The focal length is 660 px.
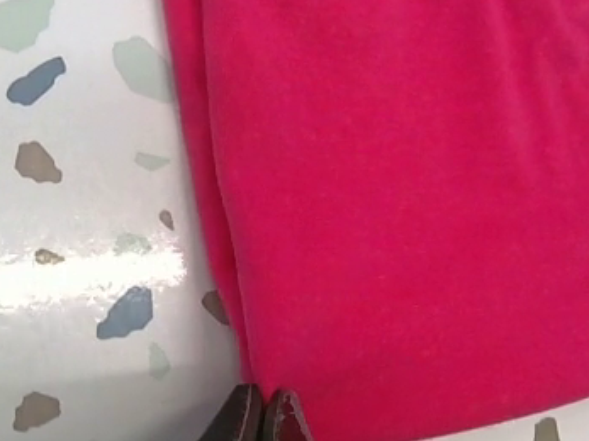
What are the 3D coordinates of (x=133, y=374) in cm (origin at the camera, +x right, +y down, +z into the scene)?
(-3.7, 3.5, 15.0)

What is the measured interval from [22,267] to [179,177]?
1.71 inches

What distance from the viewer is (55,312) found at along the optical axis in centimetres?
14.6

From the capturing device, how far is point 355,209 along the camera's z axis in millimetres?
179

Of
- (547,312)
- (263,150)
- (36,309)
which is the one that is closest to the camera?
(36,309)

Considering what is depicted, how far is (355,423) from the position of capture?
0.16 m

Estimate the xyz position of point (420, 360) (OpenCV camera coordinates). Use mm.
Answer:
(33, 37, 173)

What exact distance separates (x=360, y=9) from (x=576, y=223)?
94mm

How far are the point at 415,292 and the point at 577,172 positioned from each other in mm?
79

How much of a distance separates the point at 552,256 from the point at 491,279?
0.084 ft

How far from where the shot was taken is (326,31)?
0.19 meters

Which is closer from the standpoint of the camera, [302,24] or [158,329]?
[158,329]

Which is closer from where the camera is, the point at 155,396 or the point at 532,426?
the point at 155,396

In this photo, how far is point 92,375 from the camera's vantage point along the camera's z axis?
0.477 ft

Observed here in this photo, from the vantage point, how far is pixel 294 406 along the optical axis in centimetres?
12.5

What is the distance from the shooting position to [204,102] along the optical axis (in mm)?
173

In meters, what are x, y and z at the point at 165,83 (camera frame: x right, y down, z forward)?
(-0.033, -0.034, 0.173)

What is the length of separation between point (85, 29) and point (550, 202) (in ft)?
0.47

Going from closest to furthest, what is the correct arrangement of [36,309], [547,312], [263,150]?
1. [36,309]
2. [263,150]
3. [547,312]

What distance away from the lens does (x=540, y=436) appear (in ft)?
0.66

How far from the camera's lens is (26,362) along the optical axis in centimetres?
14.0

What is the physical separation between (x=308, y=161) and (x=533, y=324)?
0.08m

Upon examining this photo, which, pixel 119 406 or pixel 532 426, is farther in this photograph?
pixel 532 426
